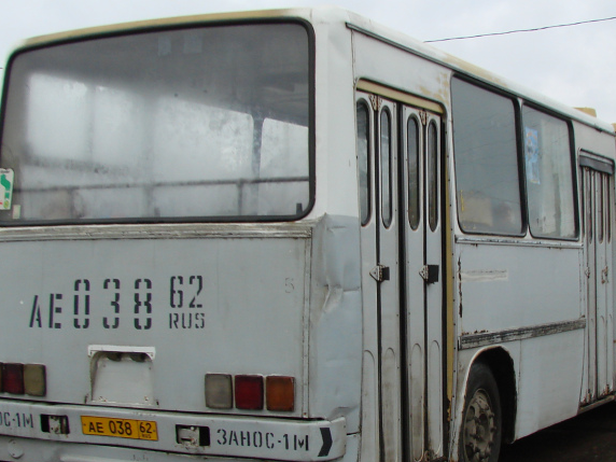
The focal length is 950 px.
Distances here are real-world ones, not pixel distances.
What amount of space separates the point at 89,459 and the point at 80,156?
5.61ft

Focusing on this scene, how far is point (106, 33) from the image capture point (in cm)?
568

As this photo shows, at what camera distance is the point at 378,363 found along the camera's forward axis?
5105mm

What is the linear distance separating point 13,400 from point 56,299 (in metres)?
0.64

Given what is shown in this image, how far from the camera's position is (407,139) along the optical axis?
5.65 m

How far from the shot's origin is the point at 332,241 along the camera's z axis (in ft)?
15.7

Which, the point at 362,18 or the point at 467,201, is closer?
the point at 362,18

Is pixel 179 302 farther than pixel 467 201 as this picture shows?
No

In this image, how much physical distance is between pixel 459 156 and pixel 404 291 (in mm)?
1234

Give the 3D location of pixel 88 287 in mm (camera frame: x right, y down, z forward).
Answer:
(-1200, 312, 5368)

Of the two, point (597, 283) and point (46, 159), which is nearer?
point (46, 159)

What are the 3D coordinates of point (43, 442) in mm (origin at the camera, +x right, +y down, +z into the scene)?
(-1469, 1182, 5428)

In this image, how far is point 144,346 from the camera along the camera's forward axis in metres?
5.14

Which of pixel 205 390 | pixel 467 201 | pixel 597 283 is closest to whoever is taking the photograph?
pixel 205 390

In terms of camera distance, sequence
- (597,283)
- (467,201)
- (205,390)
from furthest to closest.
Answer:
1. (597,283)
2. (467,201)
3. (205,390)

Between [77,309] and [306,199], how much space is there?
4.92ft

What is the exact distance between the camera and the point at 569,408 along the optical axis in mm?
7926

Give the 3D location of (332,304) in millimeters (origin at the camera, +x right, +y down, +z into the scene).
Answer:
(123, 367, 4755)

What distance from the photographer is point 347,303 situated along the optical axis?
15.8ft

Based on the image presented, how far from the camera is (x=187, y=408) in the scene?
5.00 meters

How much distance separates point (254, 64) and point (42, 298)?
5.88ft

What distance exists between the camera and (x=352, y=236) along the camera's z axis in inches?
193

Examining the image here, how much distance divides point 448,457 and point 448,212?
153 cm
